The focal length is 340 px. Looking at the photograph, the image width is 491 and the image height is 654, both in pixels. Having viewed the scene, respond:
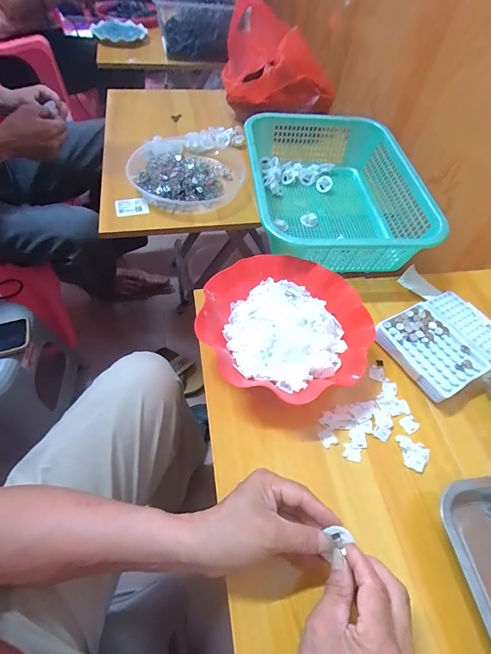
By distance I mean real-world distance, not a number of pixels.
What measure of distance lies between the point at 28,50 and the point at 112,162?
56.5 cm

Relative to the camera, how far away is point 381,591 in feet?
0.856

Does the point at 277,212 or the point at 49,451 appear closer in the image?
the point at 49,451

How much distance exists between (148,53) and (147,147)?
0.713 metres

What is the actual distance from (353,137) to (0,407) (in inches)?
36.98

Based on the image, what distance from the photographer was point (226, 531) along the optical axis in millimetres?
293

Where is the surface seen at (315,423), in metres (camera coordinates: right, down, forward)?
(0.089, 0.123, 0.428)

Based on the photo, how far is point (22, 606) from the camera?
34.3 centimetres

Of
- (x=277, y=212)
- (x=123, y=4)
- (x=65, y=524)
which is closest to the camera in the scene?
(x=65, y=524)

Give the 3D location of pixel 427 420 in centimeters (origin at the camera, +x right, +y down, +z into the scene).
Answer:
(23.9, 12.4, 44.5)

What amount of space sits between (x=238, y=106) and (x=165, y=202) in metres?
0.431

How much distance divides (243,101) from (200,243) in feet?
1.532

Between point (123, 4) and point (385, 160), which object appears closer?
point (385, 160)

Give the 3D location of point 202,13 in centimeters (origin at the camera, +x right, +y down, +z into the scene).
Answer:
(-14.4, -104.8, 112.6)

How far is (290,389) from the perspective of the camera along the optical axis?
41.3 centimetres

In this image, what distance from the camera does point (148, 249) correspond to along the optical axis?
1.261 metres

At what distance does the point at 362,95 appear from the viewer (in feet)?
3.552

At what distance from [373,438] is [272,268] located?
0.277 m

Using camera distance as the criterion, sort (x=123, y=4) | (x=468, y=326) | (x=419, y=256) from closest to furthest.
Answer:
(x=468, y=326) → (x=419, y=256) → (x=123, y=4)

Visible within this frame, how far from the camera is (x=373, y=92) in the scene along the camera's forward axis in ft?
3.455

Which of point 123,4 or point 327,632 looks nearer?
point 327,632

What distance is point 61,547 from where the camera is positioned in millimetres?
295

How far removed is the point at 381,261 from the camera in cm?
56.3
